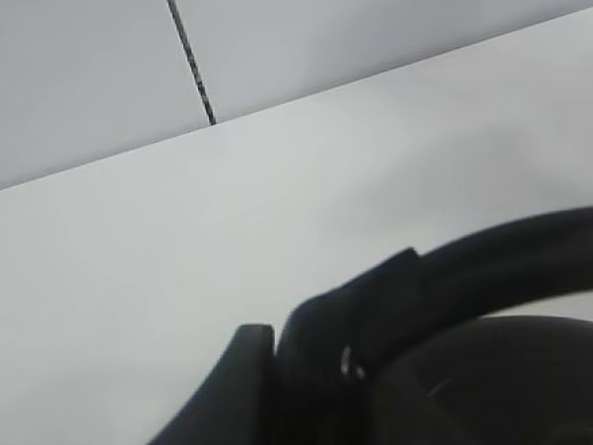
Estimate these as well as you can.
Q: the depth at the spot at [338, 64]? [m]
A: 0.426
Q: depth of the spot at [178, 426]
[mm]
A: 83
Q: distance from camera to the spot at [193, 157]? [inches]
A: 16.0
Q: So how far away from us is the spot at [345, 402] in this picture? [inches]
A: 3.7
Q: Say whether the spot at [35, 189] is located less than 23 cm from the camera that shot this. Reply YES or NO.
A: NO
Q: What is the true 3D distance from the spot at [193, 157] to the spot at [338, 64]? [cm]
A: 11.2
